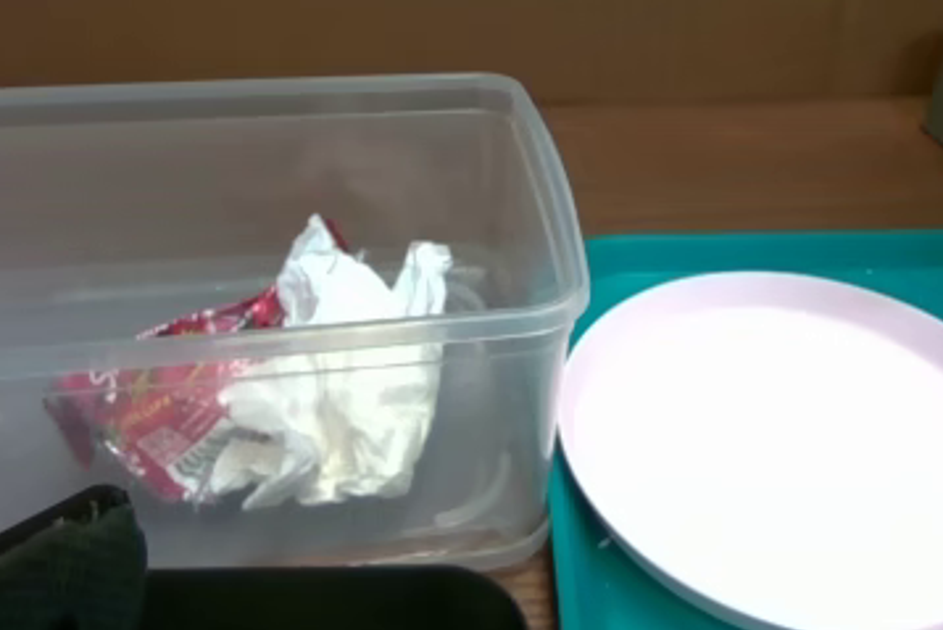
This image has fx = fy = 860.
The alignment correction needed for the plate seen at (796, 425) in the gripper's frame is 9 centimetres right and 14 centimetres down.
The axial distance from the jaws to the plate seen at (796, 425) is 20 centimetres.
